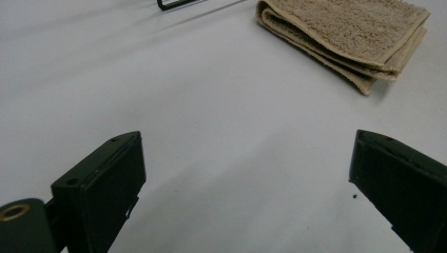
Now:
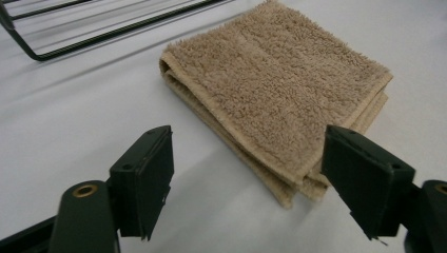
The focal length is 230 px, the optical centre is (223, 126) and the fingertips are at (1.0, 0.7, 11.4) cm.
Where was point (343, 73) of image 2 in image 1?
[390, 13]
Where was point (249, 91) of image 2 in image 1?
[327, 20]
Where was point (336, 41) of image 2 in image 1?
out of view
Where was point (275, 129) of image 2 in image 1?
[350, 43]
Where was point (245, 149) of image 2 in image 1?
[333, 54]
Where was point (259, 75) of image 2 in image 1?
[330, 12]
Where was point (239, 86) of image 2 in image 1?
[320, 17]
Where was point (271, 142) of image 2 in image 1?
[351, 49]
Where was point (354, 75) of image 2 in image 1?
[399, 14]
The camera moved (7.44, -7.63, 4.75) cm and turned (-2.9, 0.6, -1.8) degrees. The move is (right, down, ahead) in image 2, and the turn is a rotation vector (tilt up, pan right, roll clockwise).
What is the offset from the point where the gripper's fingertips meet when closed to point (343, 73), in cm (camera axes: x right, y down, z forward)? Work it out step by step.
In image 1: (390, 13)
Lens distortion: small
Corrected for the turn = (390, 13) rotated by (2.9, -0.6, 1.8) degrees = (394, 5)
Disparity in y = 5 − 73 = -68 px
Pixels from centre = 5 − 126 = -121 px
Depth = (focal length × move down − pixels from centre × move ahead) ÷ disparity = (230 × (-7.63) − (-121) × 4.75) ÷ (-68) = (-1754.9 − (-574.75)) ÷ (-68) = -1180.15 ÷ (-68) = 17.4 cm
Right of the camera = (x − centre x) × depth ÷ focal length = (343 − 223) × 17.4 ÷ 230 = 9.1 cm
Down from the camera = (y − centre y) × depth ÷ focal length = (73 − 126) × 17.4 ÷ 230 = -4.0 cm
From the fingertips = (right, down, depth) − fingertips = (9.1, -4.0, 17.4) − (1.0, 0.7, 11.4) = (8.1, -4.7, 6.0) cm
Between the fingers? no
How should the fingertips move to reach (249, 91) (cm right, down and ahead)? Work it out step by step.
In image 1: (327, 20)
Lens distortion: small
Corrected for the turn = (327, 20) rotated by (2.9, -0.6, 1.8) degrees = (330, 9)
Disparity in y = 9 − 91 = -82 px
Pixels from centre = 9 − 126 = -117 px
Depth = (focal length × move down − pixels from centre × move ahead) ÷ disparity = (230 × (-7.63) − (-117) × 4.75) ÷ (-82) = (-1754.9 − (-555.75)) ÷ (-82) = -1199.15 ÷ (-82) = 14.6 cm
Right of the camera = (x − centre x) × depth ÷ focal length = (249 − 223) × 14.6 ÷ 230 = 1.7 cm
Down from the camera = (y − centre y) × depth ÷ focal length = (91 − 126) × 14.6 ÷ 230 = -2.2 cm
From the fingertips = (right, down, depth) − fingertips = (1.7, -2.2, 14.6) − (1.0, 0.7, 11.4) = (0.7, -2.9, 3.2) cm
Between the fingers? no
